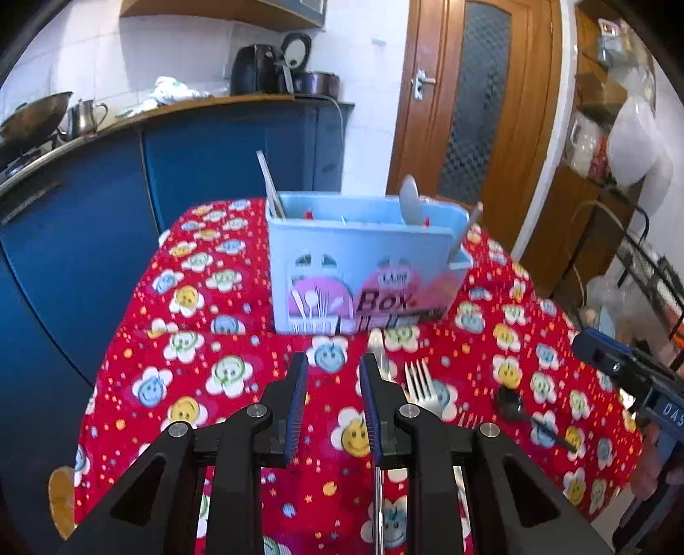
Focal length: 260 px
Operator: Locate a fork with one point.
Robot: (x=421, y=387)
